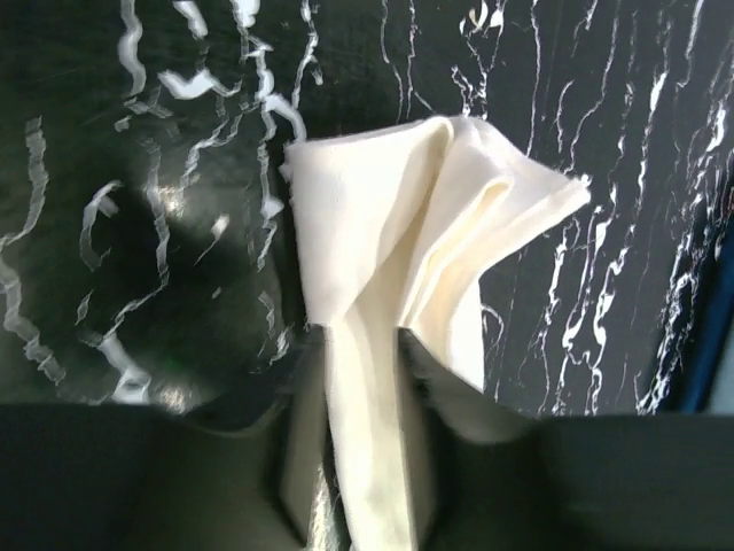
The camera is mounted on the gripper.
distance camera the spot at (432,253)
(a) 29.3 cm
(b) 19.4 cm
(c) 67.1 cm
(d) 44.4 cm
(b) 19.4 cm
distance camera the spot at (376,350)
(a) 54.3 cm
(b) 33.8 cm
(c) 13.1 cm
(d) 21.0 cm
(d) 21.0 cm
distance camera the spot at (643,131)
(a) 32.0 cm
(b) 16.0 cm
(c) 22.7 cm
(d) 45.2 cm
(a) 32.0 cm
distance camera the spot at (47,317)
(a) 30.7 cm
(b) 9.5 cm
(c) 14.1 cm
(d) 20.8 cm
(c) 14.1 cm
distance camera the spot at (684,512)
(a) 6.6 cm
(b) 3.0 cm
(b) 3.0 cm
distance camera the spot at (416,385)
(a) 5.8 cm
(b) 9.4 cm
(b) 9.4 cm
